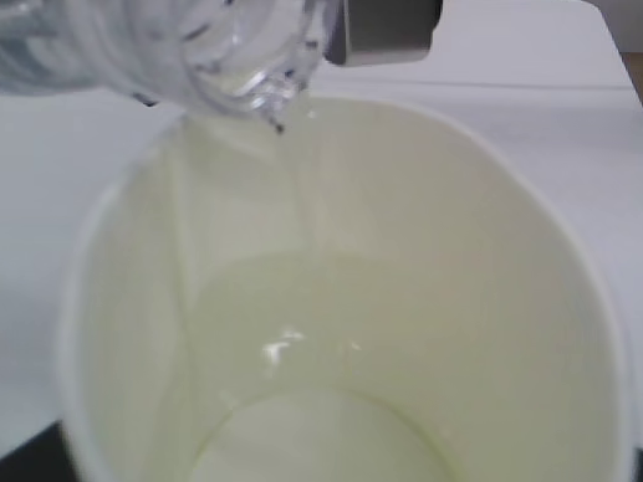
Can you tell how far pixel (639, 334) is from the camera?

235 mm.

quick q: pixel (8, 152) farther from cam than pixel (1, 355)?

Yep.

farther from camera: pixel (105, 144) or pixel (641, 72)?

Pixel (641, 72).

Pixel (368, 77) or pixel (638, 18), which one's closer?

Pixel (368, 77).

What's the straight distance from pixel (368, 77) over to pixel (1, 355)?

273 mm.

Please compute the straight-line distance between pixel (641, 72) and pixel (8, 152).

1726 mm.

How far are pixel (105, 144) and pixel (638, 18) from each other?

1736 mm.

